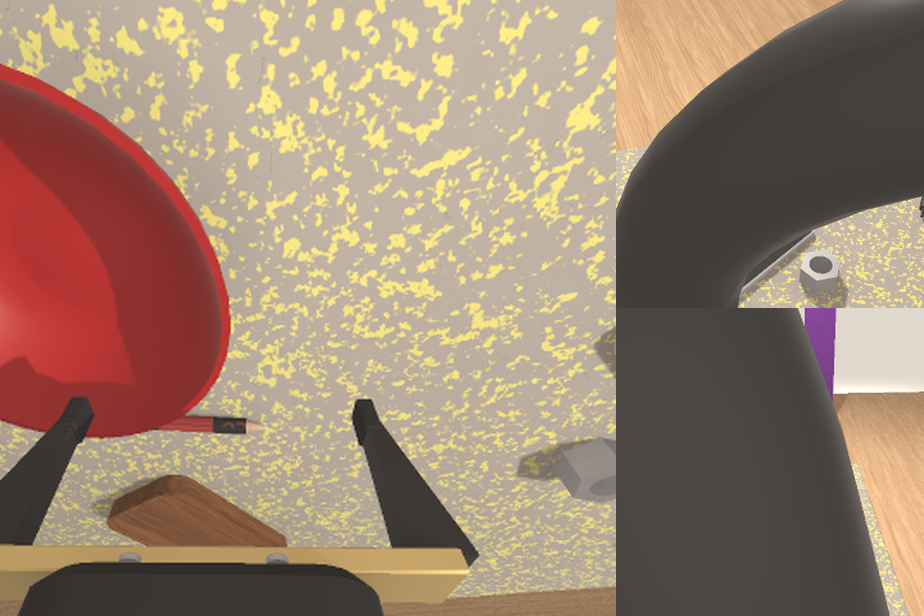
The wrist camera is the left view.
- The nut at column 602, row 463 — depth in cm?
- Approximately 24.2 centimetres.
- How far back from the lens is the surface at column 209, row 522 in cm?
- Approximately 28.7 centimetres.
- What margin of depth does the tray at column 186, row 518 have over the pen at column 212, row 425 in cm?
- Approximately 7.2 centimetres.
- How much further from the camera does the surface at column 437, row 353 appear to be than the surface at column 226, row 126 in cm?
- Approximately 6.7 centimetres.
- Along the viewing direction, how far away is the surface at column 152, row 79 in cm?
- Approximately 12.7 centimetres.
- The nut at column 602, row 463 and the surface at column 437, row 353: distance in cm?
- Approximately 13.5 centimetres.
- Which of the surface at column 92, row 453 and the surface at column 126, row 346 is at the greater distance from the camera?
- The surface at column 92, row 453.
